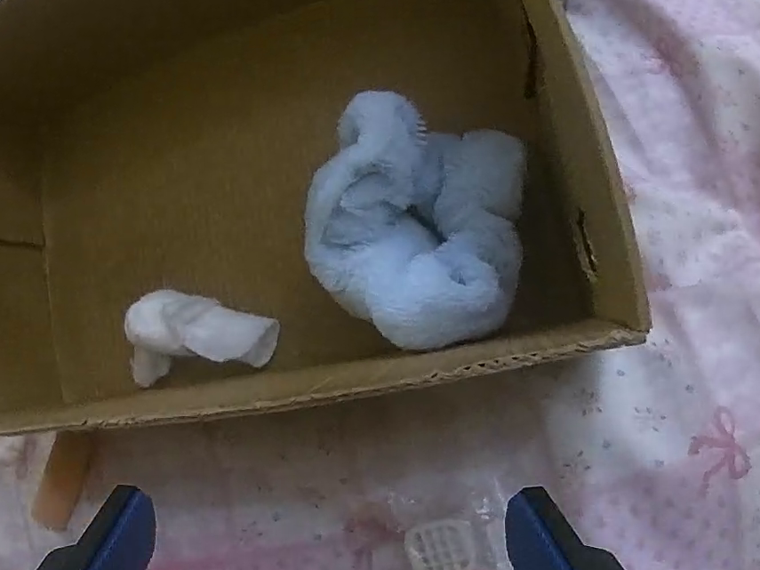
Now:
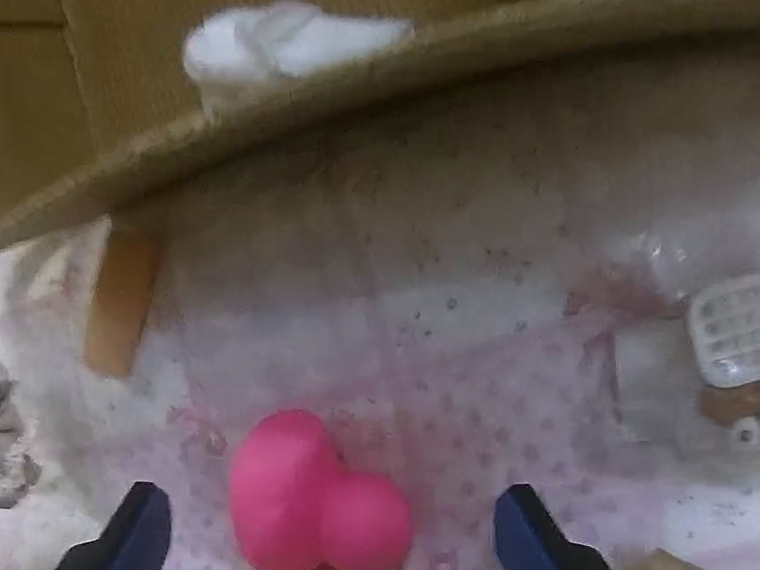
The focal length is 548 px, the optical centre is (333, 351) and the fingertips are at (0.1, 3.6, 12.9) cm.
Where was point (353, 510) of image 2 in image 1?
out of view
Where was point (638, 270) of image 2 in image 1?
[385, 509]
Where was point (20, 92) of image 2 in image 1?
[6, 303]
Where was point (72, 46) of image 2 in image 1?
[47, 269]
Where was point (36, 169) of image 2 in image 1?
[14, 374]
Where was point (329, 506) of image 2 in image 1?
out of view
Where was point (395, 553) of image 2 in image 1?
out of view
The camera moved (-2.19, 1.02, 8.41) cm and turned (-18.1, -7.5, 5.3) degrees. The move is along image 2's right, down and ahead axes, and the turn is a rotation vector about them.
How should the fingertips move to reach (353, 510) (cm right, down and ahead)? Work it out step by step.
Same point in image 1: out of view, so can't triangulate
Estimated depth ≈ 12.7 cm
Right of the camera = (x − centre x) × depth ÷ focal length = (353 − 333) × 12.7 ÷ 548 = 0.5 cm
Down from the camera = (y − centre y) × depth ÷ focal length = (510 − 351) × 12.7 ÷ 548 = 3.7 cm
Offset = (right, down, depth) − fingertips = (0.5, 3.7, 12.7) − (0.1, 3.6, 12.9) = (0.4, 0.1, -0.2) cm
Is that point where the fingertips would close? yes
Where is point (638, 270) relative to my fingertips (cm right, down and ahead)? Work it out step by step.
Same point in image 1: (385, 509)
Lens distortion: too large to triangulate
Estimated depth ≈ 10.9 cm
Right of the camera ≈ 6.9 cm
Down from the camera ≈ -1.8 cm
Offset = (right, down, depth) − fingertips = (6.9, -1.8, 10.9) − (0.1, 3.6, 12.9) = (6.8, -5.4, -2.0) cm
Is that point where the fingertips would close? no
